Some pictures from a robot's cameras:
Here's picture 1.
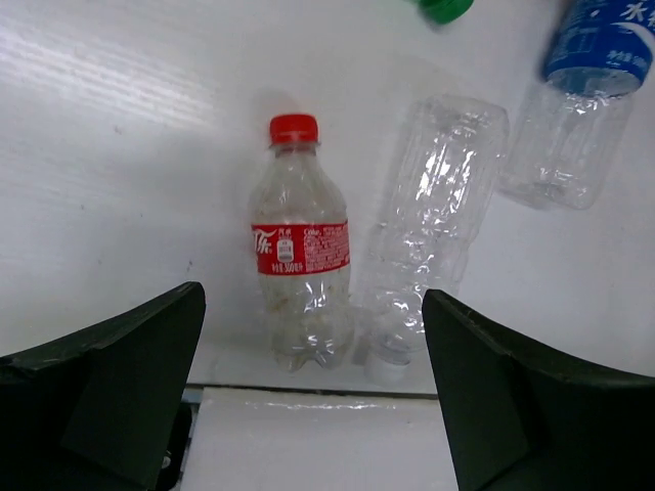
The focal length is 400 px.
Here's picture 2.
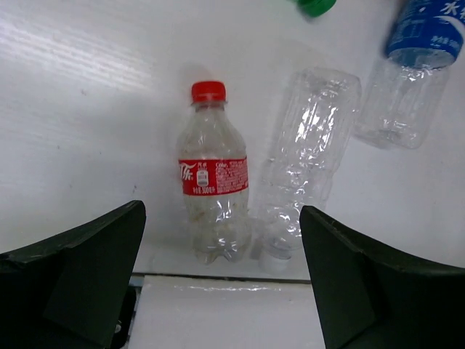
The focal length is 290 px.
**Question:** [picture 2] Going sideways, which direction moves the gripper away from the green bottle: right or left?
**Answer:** Left.

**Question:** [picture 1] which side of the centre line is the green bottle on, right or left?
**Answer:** Right.

